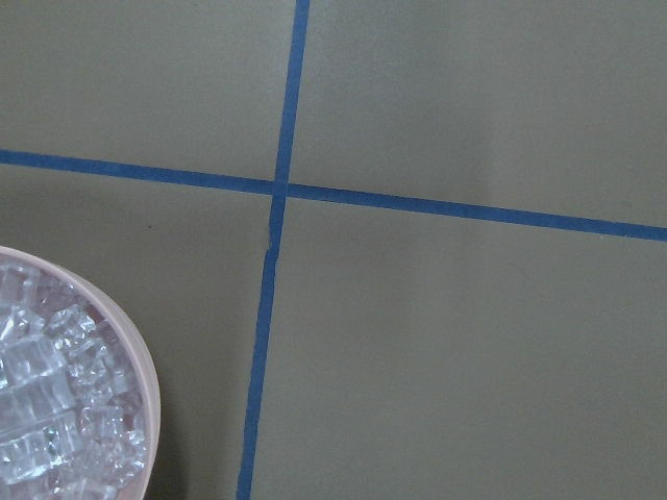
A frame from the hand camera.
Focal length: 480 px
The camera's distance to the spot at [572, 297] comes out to 36.0 cm.
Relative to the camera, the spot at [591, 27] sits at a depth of 36.4 cm.
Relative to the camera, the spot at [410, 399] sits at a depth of 35.3 cm.
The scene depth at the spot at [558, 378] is 35.9 cm.
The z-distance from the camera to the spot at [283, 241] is 35.1 cm.
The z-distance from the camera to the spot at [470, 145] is 35.9 cm.
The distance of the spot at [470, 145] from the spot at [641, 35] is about 15.9 cm.
